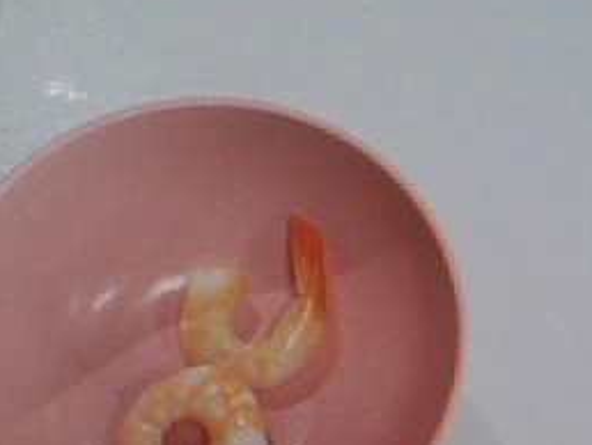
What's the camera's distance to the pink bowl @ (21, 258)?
Approximately 31.0 centimeters.
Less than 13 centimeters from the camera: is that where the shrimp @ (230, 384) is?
no
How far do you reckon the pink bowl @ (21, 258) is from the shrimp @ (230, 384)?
The distance is about 6.7 centimeters.
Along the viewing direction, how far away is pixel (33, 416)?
It's 30.7 centimeters away.
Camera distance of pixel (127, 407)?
Depth: 32.4 centimeters.
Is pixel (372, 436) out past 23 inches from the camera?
no
